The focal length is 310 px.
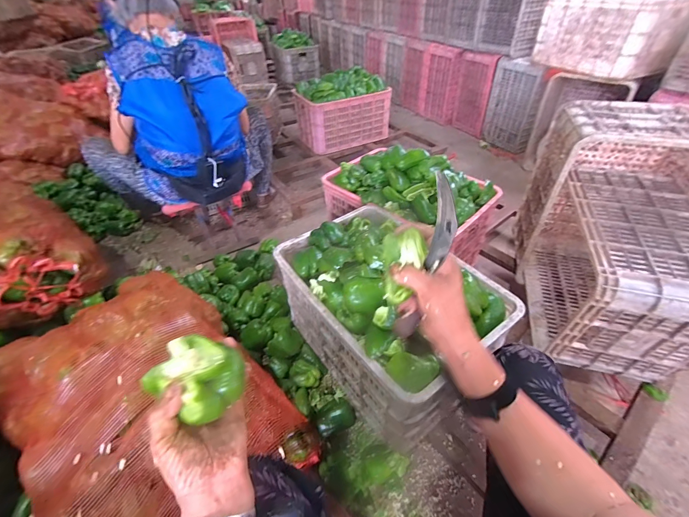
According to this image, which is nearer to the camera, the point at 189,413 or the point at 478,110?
the point at 189,413

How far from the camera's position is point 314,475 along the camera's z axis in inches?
29.08

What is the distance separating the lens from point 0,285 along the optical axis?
814 millimetres

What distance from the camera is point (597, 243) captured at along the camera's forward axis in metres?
0.68

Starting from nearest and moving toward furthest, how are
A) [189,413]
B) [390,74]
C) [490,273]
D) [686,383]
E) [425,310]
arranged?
[189,413] < [425,310] < [686,383] < [490,273] < [390,74]

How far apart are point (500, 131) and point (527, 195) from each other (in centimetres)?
78.8

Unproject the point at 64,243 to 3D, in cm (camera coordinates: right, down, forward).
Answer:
(-81.5, -4.2, 91.6)

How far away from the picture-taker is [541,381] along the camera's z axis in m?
0.46

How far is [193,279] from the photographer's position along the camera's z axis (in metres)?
1.08

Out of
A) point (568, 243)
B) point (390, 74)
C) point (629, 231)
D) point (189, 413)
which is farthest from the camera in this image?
point (390, 74)

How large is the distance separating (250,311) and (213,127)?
24.68 inches

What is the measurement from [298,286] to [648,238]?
76.6cm

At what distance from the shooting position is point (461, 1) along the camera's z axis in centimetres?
158.5

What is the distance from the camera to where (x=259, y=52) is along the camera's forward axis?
2346 mm

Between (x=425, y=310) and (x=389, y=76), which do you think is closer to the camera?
(x=425, y=310)

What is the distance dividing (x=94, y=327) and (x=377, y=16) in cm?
240.4

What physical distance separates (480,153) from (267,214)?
1.19m

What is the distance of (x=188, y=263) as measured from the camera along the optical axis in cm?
136.2

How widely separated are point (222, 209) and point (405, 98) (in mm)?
1526

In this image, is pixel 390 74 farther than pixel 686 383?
Yes

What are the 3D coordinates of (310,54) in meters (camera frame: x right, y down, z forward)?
(-0.255, -1.545, 2.378)

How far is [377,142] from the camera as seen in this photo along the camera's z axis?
1.77 m

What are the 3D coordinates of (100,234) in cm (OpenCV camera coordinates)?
(-114.4, -11.2, 147.3)
